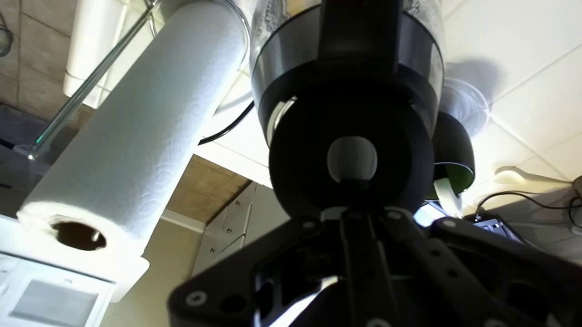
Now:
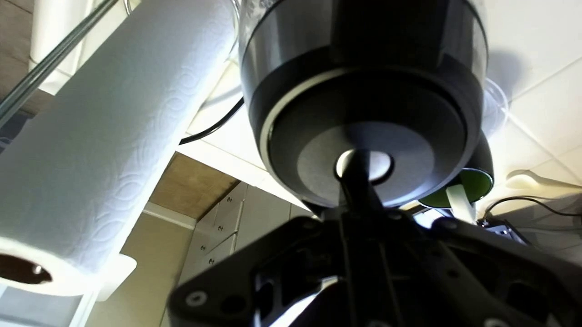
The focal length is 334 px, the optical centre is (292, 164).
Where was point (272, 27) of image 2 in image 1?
[276, 46]
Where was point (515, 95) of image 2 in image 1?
[495, 98]
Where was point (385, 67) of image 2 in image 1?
[354, 79]
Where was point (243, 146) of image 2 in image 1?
[252, 146]
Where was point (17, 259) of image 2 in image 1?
[83, 226]
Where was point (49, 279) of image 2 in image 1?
[103, 245]
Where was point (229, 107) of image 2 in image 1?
[240, 111]
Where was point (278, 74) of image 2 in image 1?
[280, 81]
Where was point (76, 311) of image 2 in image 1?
[91, 310]
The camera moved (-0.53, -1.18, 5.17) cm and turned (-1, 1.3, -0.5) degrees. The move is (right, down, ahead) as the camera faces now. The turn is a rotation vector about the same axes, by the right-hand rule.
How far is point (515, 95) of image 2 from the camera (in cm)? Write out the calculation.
Match in image 1: (495, 98)
Lens distortion: small
With the camera's turn undone = (495, 98) rotated by (1, -1.3, 0.5) degrees = (486, 95)
Shift in x = 486 - 515 = -29 px
Pixels from centre = 486 - 292 = 194 px
Depth = (focal length * move right - pixels from centre * move ahead) / shift = (334 * (-0.53) - 194 * 5.17) / (-29) = (-177.02 - 1002.98) / (-29) = -1180 / (-29) = 40.7 cm
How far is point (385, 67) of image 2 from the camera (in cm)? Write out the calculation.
Match in image 1: (354, 79)
Lens distortion: small
With the camera's turn undone = (354, 79) rotated by (1, -1.3, 0.5) degrees = (347, 74)
Shift in x = 347 - 385 = -38 px
Pixels from centre = 347 - 292 = 55 px
Depth = (focal length * move right - pixels from centre * move ahead) / shift = (334 * (-0.53) - 55 * 5.17) / (-38) = (-177.02 - 284.35) / (-38) = -461.37 / (-38) = 12.1 cm
